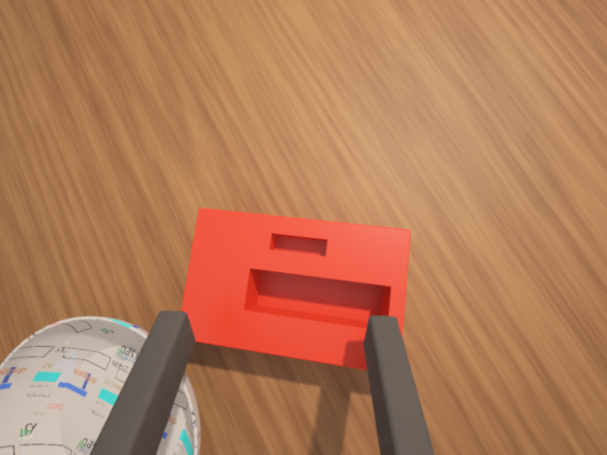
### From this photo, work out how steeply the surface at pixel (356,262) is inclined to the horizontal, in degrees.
0°

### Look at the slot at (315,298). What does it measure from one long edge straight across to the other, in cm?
2.0 cm

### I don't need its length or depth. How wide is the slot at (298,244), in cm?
0.8 cm

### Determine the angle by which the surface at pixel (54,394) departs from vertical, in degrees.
47°

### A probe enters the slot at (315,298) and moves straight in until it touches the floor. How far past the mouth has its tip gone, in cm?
2.3 cm

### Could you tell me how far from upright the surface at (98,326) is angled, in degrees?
33°

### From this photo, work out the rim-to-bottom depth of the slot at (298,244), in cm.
1.1 cm

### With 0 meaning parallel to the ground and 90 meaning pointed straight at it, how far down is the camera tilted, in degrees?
79°

